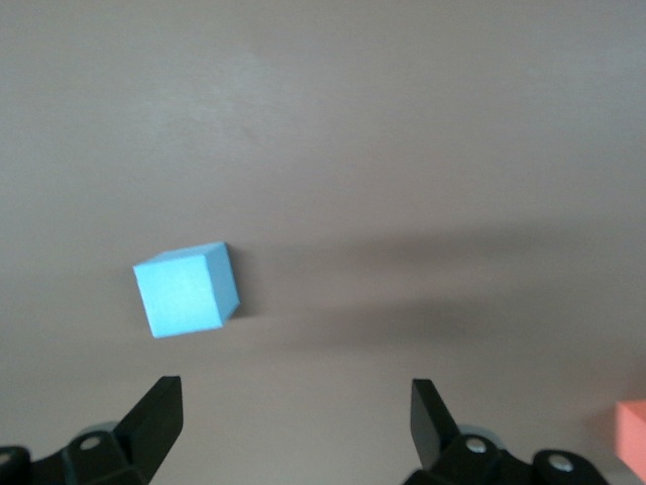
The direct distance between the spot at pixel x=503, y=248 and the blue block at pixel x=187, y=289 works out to 11.0in.
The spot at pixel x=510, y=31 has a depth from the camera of 12.8in.
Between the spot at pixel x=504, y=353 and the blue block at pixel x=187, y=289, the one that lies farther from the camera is the spot at pixel x=504, y=353.
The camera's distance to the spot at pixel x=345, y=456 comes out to 15.8in.
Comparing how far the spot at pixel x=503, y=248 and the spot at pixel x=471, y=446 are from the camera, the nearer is the spot at pixel x=471, y=446.
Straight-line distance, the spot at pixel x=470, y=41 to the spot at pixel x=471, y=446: 12.9in.
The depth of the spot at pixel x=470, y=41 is 12.9in.
